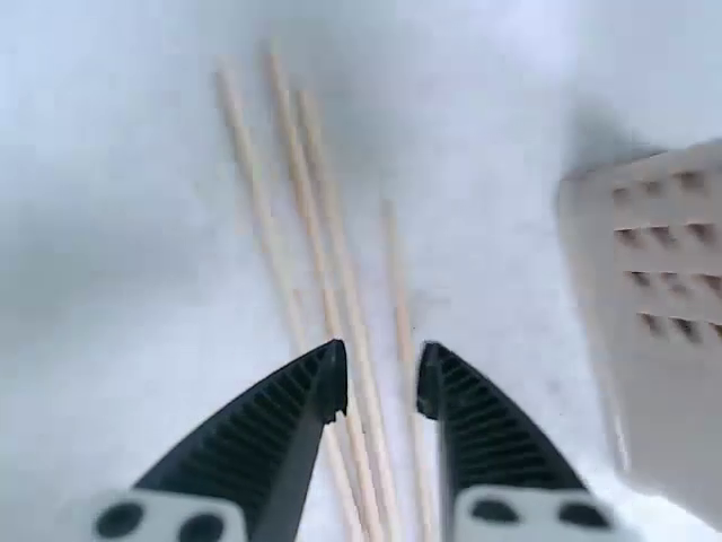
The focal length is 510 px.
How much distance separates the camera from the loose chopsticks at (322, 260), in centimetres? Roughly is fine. 21 cm.
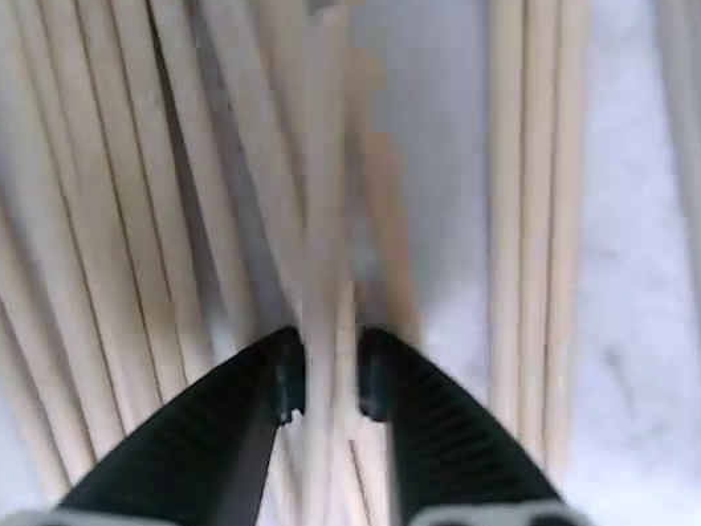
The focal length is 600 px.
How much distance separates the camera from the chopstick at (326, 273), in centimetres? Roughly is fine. 13 cm.
